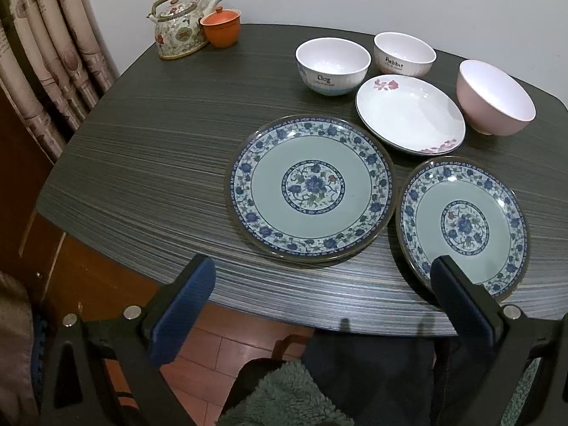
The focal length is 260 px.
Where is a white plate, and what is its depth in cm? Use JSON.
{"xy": [412, 115], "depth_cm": 38.8}
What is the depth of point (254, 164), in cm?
31.7
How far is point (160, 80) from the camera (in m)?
0.434
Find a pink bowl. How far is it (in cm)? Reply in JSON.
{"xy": [486, 112], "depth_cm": 31.9}
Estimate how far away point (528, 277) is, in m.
0.250
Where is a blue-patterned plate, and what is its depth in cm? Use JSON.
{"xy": [455, 210], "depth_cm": 29.7}
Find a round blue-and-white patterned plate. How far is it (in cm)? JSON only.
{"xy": [310, 190], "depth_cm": 30.4}
